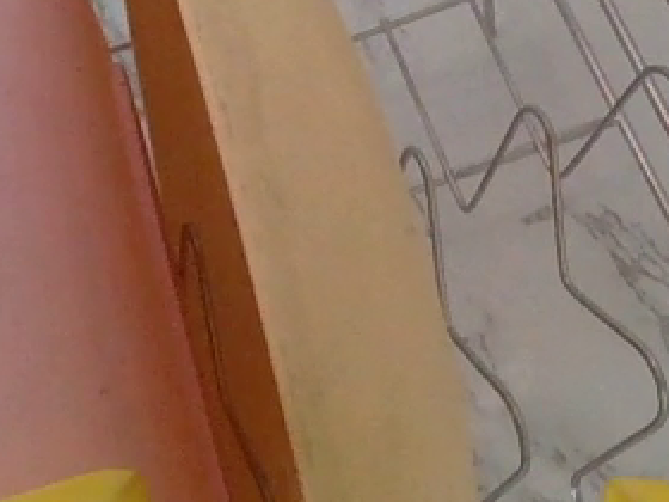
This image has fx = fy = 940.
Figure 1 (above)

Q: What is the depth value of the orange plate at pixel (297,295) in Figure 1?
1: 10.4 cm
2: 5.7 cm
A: 1
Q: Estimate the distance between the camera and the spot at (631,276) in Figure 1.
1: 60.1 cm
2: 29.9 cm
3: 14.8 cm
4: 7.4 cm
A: 2
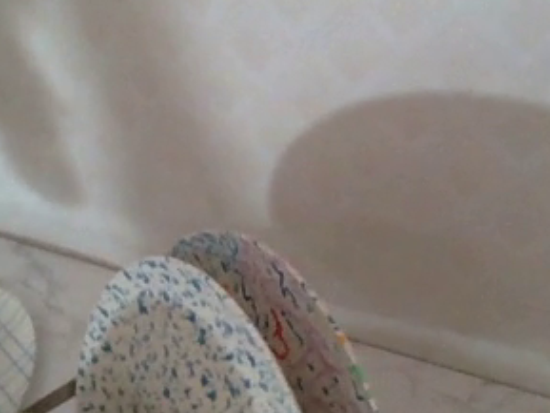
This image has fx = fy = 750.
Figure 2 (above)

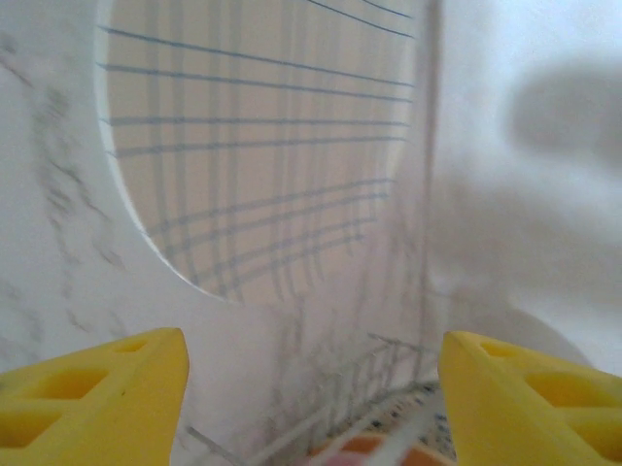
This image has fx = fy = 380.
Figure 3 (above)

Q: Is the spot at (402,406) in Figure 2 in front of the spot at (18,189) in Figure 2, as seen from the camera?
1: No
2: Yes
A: 2
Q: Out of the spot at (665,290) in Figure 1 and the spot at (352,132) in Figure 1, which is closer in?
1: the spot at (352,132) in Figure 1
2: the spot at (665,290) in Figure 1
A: 1
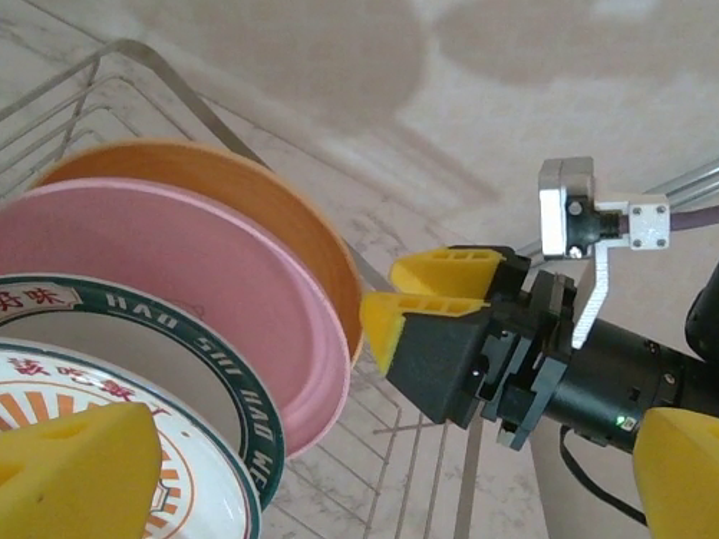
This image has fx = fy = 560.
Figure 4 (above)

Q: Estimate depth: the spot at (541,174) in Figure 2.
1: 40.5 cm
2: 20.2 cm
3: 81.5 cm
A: 1
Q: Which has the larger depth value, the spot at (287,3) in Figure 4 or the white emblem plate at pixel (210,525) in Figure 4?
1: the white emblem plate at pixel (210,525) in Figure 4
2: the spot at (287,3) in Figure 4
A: 2
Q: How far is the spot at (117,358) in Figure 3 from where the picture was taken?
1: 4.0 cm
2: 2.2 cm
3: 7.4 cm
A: 3
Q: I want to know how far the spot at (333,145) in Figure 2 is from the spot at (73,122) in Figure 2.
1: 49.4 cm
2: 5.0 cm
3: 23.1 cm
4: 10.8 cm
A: 3
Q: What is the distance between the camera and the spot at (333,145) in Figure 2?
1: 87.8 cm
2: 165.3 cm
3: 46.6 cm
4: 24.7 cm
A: 3
